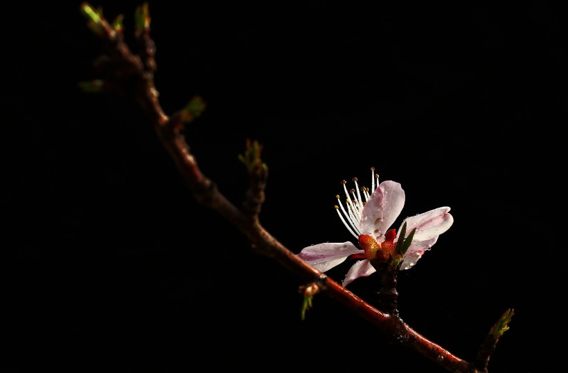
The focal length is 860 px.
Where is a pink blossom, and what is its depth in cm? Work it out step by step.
Pixel: (377, 229)
Edges: (298, 255), (447, 207)
Size in pixels = √((447 - 298)² + (255 - 207)²) = 157 px
Actual size ≈ 3.2 cm
Depth = focal length · actual size / size in pixels = 860 · 3.2 / 157 = 17.5 cm
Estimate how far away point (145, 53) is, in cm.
12.9
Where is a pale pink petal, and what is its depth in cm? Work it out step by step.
Pixel: (327, 255)
Edges: (300, 258), (361, 250)
Size in pixels = √((361 - 300)² + (258 - 250)²) = 62 px
Actual size ≈ 1.2 cm
Depth = focal length · actual size / size in pixels = 860 · 1.2 / 62 = 16.6 cm
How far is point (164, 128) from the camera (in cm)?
13.1
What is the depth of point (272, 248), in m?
0.14
